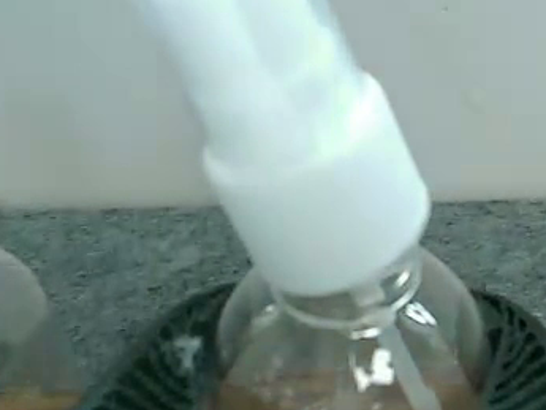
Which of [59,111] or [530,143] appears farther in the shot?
[59,111]

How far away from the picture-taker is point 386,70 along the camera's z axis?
255 millimetres

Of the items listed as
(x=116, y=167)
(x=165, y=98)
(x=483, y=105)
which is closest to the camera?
(x=483, y=105)

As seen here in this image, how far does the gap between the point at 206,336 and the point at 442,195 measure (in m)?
0.190

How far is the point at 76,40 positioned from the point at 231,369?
0.651 feet

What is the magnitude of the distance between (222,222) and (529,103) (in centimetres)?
12.6

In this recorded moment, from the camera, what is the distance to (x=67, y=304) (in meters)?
0.261

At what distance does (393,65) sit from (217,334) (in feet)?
0.551

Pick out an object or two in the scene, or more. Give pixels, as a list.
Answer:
- clear bottle [328, 402]

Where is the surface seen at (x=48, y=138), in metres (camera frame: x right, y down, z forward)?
(-0.089, -0.027, 0.301)

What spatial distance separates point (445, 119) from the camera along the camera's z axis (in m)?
0.262

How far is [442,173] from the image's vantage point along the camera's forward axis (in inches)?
10.83

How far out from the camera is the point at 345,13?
0.806 feet

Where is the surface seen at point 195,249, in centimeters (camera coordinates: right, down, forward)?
(-2.8, 1.6, 27.5)

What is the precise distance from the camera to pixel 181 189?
30.3cm

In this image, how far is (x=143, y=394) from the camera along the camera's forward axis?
0.320 feet

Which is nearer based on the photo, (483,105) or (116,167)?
(483,105)

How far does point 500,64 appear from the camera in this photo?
0.245 metres
